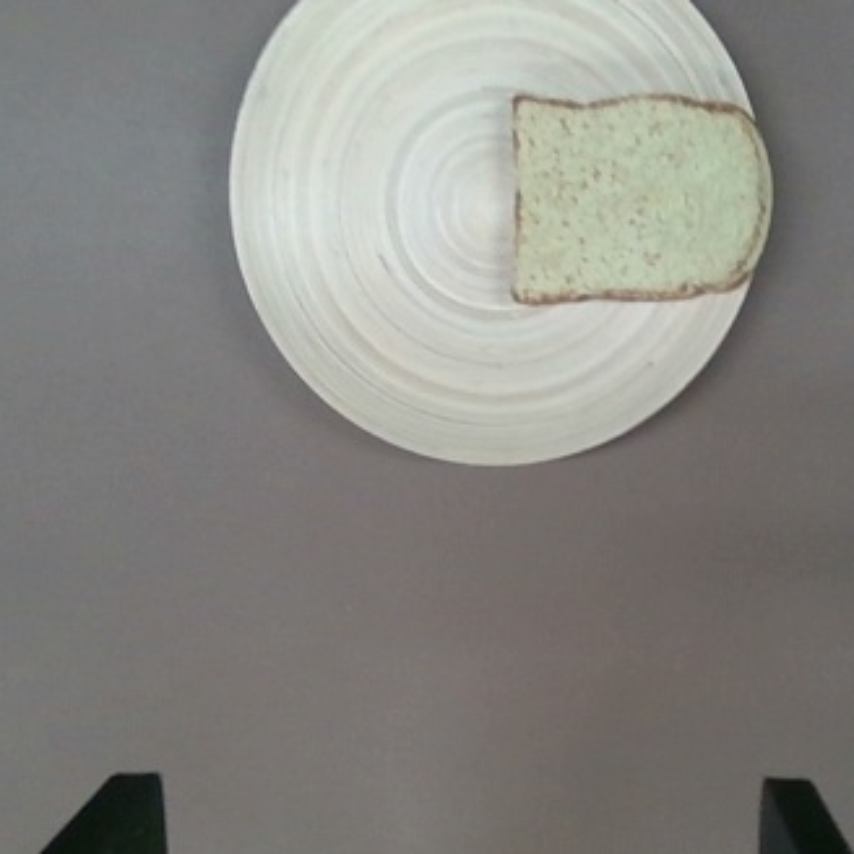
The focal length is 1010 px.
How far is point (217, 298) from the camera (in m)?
0.62
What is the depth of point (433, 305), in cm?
60.5
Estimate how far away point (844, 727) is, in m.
0.66
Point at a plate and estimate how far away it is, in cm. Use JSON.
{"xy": [371, 170], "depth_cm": 58.8}
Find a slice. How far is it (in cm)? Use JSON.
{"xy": [641, 191], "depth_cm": 55.7}
